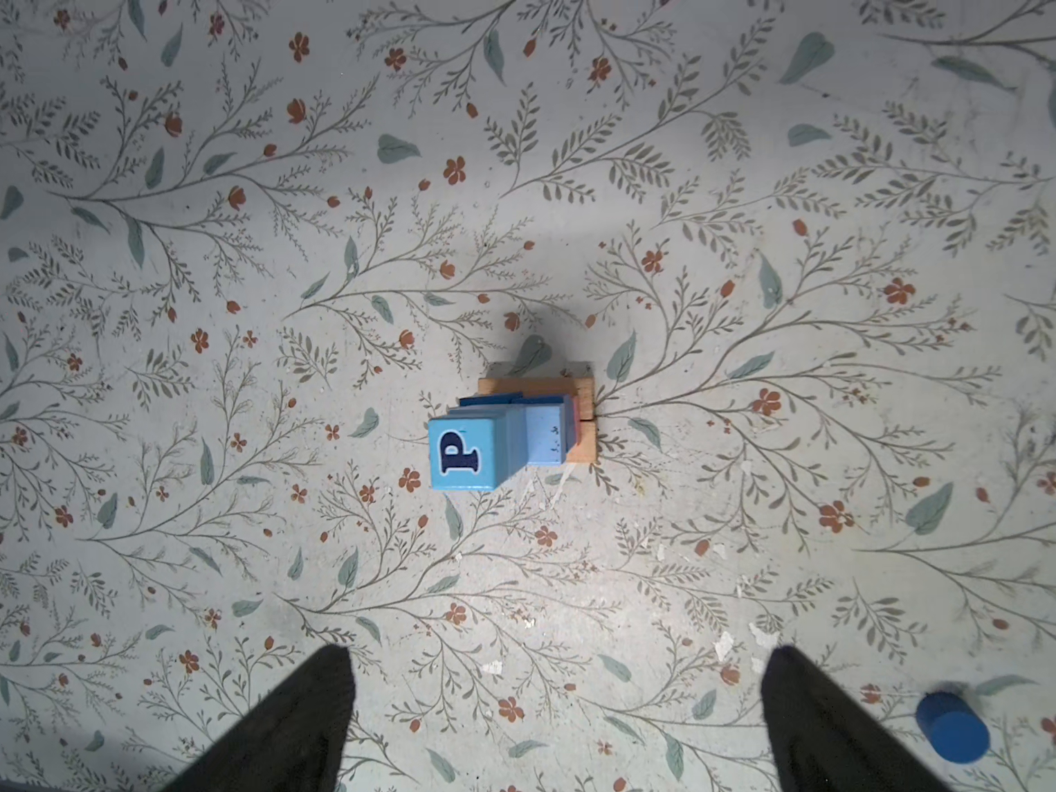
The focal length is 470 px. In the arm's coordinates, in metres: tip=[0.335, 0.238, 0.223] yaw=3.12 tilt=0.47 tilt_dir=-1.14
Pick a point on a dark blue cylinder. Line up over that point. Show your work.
Dark blue cylinder: pixel (949, 722)
Going straight down, the gripper lands at: (626, 471)
Error right in the image ≈ 0.183 m
Error up in the image ≈ -0.126 m
Image right, in the arm's axes = (cos(yaw), sin(yaw)) = (cos(3.12), sin(3.12)) = (-1.000, 0.022)
Image up, in the arm's axes = (-sin(yaw), cos(yaw)) = (-0.022, -1.000)
Move = error right × image right + error up × image up = 0.183 × (-1.000, 0.022) + (-0.126) × (-0.022, -1.000) = (-0.180, 0.130) m
New position = tip + move = (0.335, 0.238) + (-0.180, 0.130) = (0.155, 0.368) m
Distance to move = √((-0.180)² + 0.130²) = 0.222 m
Lined up before moving (within 0.02 m)? 0.222 ≥ 0.02, so no
